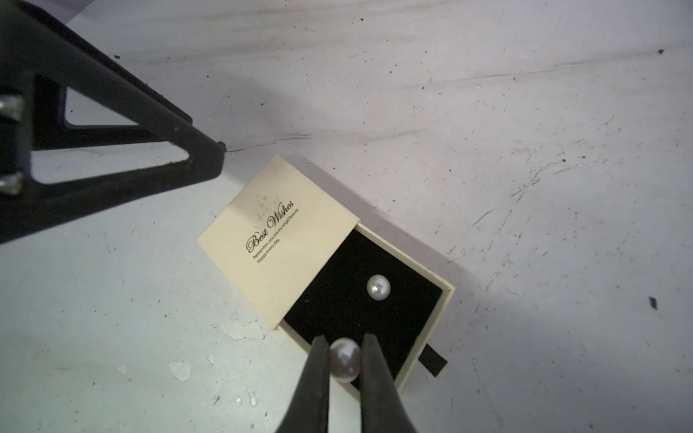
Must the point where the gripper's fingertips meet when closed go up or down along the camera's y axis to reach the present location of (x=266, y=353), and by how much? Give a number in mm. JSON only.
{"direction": "down", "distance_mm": 39}

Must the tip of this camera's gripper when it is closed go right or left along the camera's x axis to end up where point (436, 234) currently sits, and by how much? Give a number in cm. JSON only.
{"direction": "right", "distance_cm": 7.0}

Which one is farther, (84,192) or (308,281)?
(308,281)

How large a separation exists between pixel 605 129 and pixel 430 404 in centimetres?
23.6

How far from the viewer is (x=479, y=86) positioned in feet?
0.735

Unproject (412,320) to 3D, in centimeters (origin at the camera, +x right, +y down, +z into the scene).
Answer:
(4.2, 6.1, 14.6)

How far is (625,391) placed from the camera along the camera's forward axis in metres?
0.136

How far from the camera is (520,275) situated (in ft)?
0.537

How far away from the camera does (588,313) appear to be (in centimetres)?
15.1

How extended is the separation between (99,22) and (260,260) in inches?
18.04

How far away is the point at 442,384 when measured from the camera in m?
0.148

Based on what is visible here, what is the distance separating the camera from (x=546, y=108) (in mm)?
207

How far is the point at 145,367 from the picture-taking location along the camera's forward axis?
6.80 inches

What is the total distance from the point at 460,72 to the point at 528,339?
214 millimetres

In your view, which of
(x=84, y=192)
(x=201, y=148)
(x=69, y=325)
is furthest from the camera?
(x=69, y=325)

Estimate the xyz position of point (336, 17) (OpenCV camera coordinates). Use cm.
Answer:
(-0.6, -21.3, 28.6)

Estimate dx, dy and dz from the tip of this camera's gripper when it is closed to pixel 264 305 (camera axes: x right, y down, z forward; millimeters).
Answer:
(-46, 1, 48)

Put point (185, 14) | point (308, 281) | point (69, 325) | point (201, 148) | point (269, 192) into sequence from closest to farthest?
point (201, 148), point (308, 281), point (269, 192), point (69, 325), point (185, 14)

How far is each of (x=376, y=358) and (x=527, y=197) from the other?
0.172 meters

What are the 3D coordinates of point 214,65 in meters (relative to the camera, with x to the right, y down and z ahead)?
(-0.148, -0.158, 0.282)

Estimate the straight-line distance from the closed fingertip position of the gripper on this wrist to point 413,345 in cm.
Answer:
6.6

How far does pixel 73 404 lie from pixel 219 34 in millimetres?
359

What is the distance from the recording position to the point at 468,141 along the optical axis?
0.205 meters

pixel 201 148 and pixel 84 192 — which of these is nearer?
pixel 84 192

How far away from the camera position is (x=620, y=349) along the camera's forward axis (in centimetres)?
14.3

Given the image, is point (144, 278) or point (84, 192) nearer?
point (84, 192)

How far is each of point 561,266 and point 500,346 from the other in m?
0.067
